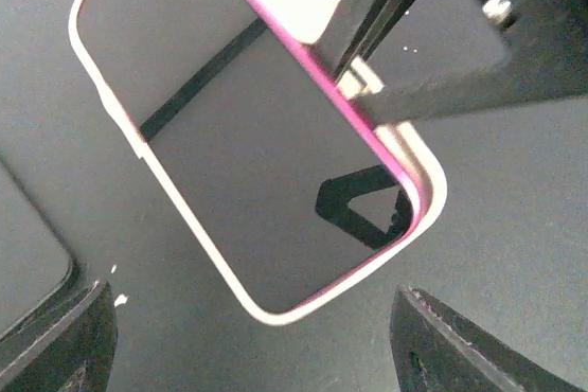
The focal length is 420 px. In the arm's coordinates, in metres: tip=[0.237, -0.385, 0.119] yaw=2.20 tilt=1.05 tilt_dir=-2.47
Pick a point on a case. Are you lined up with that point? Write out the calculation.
Case: pixel (270, 307)
Where the gripper would land, going straight down: (271, 379)
Offset right in the image ≈ 0.003 m
Offset up in the image ≈ 0.013 m
Image right, in the arm's axes = (cos(yaw), sin(yaw)) = (cos(2.20), sin(2.20)) = (-0.589, 0.808)
Image up, in the arm's axes = (-sin(yaw), cos(yaw)) = (-0.808, -0.589)
Move = offset right × image right + offset up × image up = 0.003 × (-0.589, 0.808) + 0.013 × (-0.808, -0.589) = (-0.012, -0.005) m
Target = tip + move = (0.237, -0.385) + (-0.012, -0.005) = (0.225, -0.390) m
Distance to move = √((-0.012)² + (-0.005)²) = 0.013 m
Lined up (within 0.02 m)? 0.013 < 0.02, so yes
